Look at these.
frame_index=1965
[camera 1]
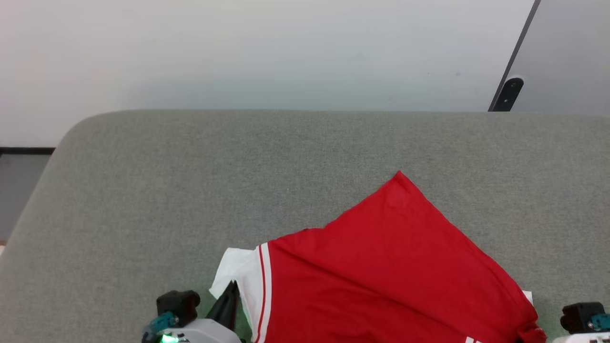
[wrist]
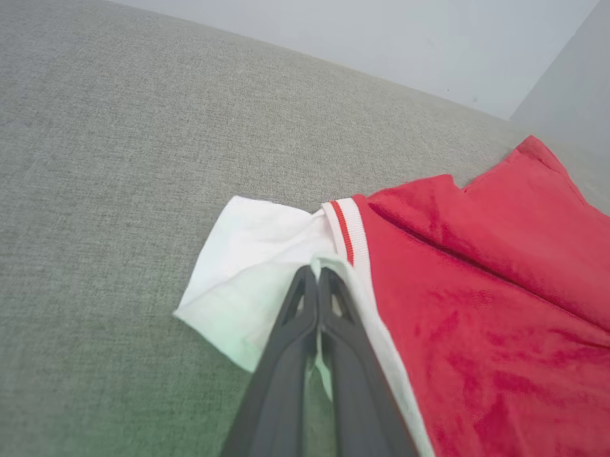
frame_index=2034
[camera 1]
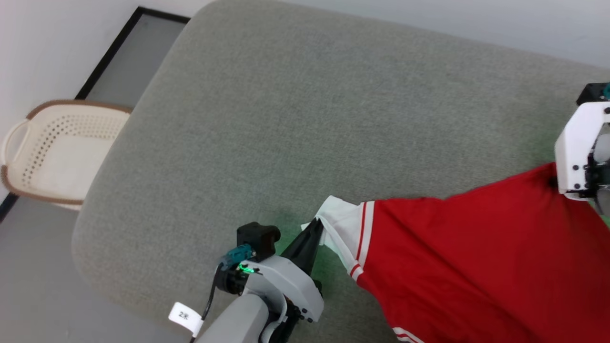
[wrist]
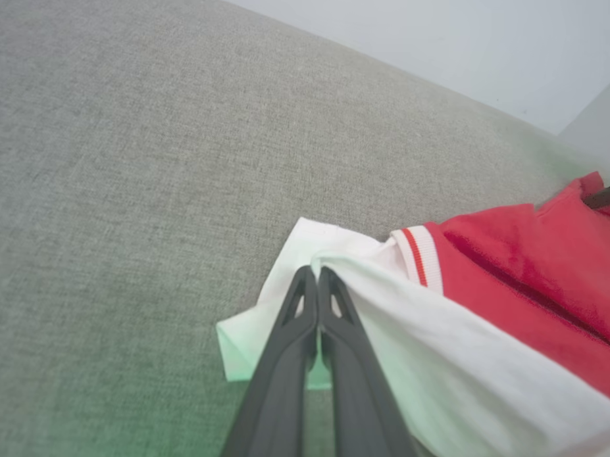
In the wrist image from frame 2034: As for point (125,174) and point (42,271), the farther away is point (125,174).
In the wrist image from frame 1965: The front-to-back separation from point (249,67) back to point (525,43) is 27.8 centimetres.
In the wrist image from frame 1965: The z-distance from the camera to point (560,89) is 61.7 centimetres.
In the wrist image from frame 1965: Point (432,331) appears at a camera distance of 15.3 centimetres.
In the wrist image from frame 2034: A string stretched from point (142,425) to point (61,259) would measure 6.3 centimetres.
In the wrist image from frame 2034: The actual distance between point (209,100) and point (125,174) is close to 7.1 centimetres.
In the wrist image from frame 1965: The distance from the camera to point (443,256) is 17.8 centimetres.
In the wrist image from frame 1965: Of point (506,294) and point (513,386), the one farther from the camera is point (506,294).
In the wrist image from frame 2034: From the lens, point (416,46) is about 52.5 centimetres away.
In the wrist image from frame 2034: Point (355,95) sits 24.0 centimetres from the camera.
